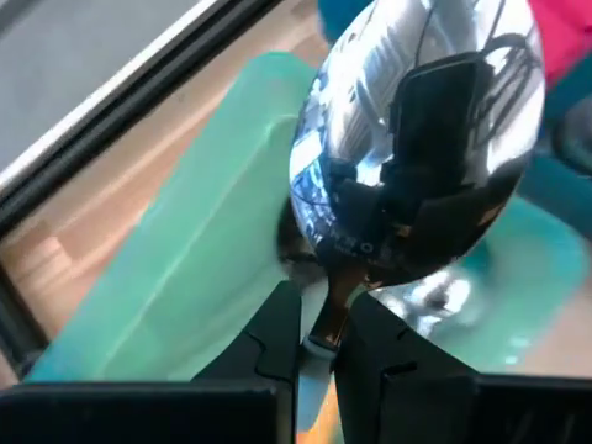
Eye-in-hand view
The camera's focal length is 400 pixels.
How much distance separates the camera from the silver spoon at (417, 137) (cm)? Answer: 8.1 centimeters
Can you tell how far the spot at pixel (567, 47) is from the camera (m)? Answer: 0.171 meters
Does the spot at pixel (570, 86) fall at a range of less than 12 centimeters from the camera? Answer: No
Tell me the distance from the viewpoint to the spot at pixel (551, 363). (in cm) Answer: 24.0 centimeters
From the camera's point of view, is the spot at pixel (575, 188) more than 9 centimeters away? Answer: Yes
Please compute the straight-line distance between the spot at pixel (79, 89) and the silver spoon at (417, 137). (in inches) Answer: 47.4 inches
